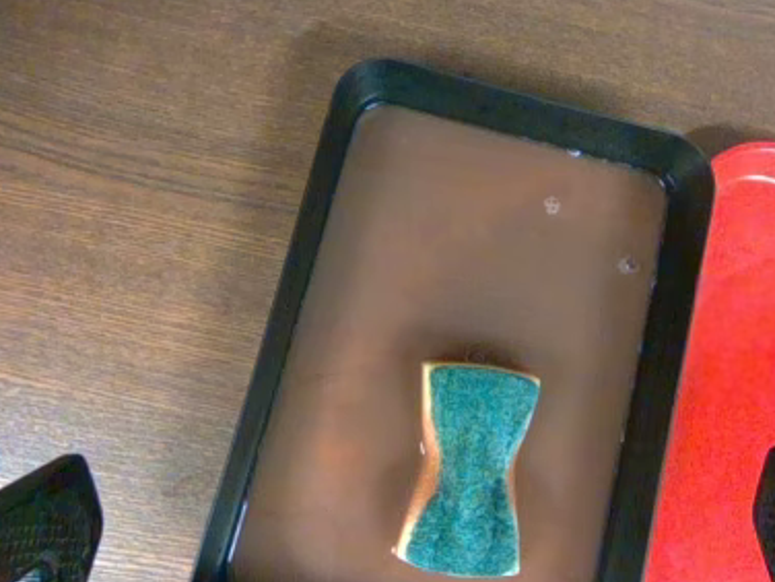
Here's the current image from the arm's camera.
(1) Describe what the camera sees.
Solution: A black tray of brownish liquid with a teal and yellow sponge in it sits on a wood-grain surface, with a red object to its right and dark gripper tips at the edges.
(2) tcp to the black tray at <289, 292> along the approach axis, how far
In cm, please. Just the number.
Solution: 20.2
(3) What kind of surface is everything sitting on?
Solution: Brown wood-grain surface
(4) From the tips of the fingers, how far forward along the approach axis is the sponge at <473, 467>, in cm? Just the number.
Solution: 15.5
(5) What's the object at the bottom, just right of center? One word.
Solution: Sponge
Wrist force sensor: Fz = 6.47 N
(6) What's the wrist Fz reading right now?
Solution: 6.47 N
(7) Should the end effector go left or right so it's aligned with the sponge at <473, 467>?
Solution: right
